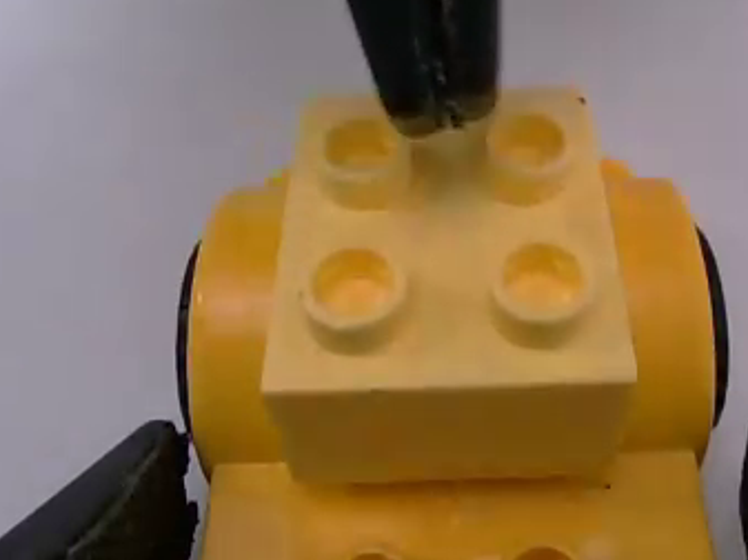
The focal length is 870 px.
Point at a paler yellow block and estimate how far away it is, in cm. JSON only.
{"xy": [449, 376], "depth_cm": 7.7}
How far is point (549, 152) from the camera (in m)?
0.092
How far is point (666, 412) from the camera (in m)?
0.093
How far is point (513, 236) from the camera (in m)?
0.085
